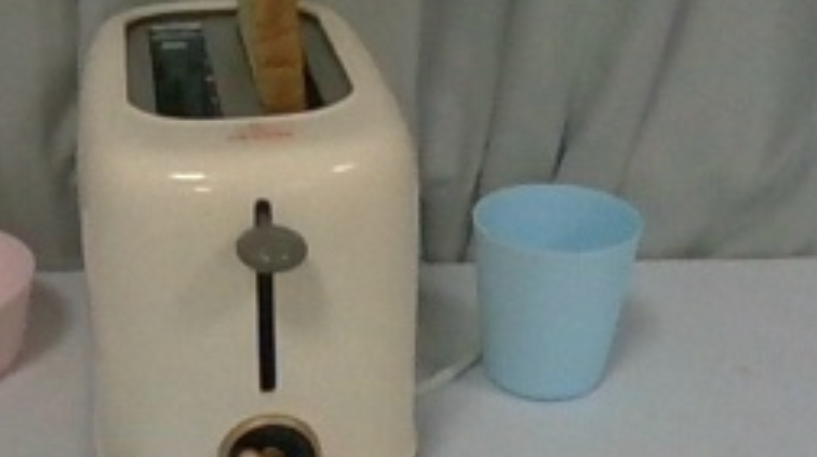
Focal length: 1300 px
Prompt: From the camera's perspective, is 'to the right of the light blue cup near (565, 296)' a wrong description of where the toaster near (248, 231) is?
Response: yes

Prompt: If the toaster near (248, 231) were nudged away from the picture's centre line, which way would it travel, right or left?
Response: left

Prompt: Is there more horizontal room between the light blue cup near (565, 296) and the left edge of the photo than between it and the right edge?
Response: yes

